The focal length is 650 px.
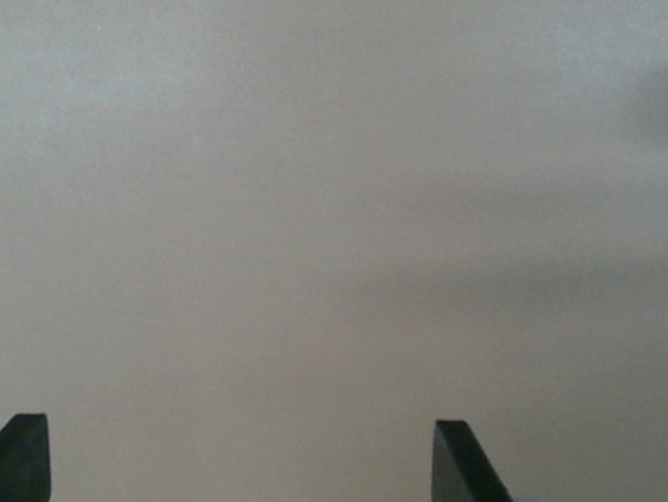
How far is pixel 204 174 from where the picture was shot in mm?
612

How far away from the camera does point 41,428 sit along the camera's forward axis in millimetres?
144

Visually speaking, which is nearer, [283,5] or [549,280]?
[283,5]

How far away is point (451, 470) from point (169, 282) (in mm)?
526

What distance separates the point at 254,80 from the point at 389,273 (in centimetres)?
22.5

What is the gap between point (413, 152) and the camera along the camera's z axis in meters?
0.620

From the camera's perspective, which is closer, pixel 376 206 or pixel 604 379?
pixel 376 206

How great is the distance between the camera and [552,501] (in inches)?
27.45

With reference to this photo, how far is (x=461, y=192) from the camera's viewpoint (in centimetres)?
63.0

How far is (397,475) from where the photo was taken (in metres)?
0.682

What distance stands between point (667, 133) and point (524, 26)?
17.1cm

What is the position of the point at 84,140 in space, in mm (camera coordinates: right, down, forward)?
(-237, -105, 599)

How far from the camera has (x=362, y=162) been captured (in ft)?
2.032

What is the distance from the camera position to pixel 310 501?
26.87 inches

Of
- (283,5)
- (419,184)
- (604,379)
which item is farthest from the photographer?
(604,379)

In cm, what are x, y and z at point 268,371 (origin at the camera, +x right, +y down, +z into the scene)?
(-6.6, 11.9, 65.3)

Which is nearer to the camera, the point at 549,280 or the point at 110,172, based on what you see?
the point at 110,172

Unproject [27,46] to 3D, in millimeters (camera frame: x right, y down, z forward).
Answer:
(-287, -192, 579)

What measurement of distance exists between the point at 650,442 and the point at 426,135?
38.4 cm

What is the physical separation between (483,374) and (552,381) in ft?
0.227

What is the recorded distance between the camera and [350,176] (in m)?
0.621

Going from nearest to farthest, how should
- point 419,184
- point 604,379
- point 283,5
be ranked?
point 283,5, point 419,184, point 604,379

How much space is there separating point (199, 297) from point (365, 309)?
163 millimetres
